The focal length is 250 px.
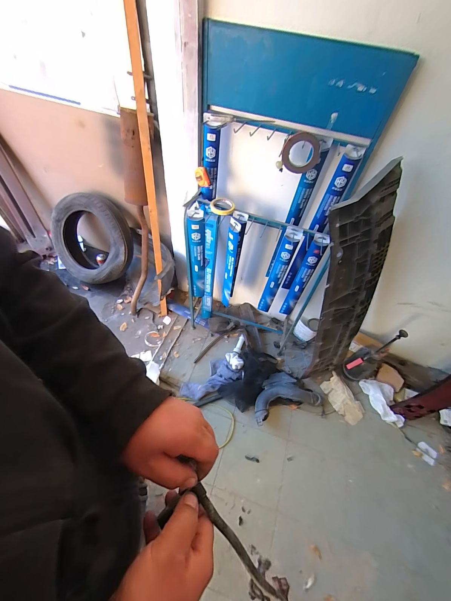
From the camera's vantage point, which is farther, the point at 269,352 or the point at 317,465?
the point at 269,352

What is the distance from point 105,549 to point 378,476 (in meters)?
1.437

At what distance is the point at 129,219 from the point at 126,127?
0.596 m

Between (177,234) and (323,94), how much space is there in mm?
926

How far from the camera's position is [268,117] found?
33.33 inches

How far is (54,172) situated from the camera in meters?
1.519

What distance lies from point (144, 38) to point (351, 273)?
1.161 m

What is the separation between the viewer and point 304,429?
1.327 metres

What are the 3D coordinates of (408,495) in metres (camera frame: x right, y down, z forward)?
(0.863, 0.918, 1.160)

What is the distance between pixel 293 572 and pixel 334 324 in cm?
104.4

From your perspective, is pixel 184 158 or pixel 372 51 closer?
pixel 372 51

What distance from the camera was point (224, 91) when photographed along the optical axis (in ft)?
2.706

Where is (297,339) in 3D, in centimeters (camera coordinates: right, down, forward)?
(47.5, 25.8, 163.0)

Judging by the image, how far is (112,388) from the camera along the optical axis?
0.284m

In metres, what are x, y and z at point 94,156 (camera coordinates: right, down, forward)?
(-0.725, -0.796, 1.363)

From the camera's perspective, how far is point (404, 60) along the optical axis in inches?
25.59

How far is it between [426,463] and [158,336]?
160.5 cm

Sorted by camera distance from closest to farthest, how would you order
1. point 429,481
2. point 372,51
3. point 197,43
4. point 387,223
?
point 372,51
point 197,43
point 387,223
point 429,481

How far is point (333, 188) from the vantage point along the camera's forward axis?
913 mm

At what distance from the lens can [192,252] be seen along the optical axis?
43.78 inches

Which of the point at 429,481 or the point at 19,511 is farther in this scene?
the point at 429,481

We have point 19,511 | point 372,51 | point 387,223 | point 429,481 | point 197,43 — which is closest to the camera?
point 19,511

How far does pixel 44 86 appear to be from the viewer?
115.2cm
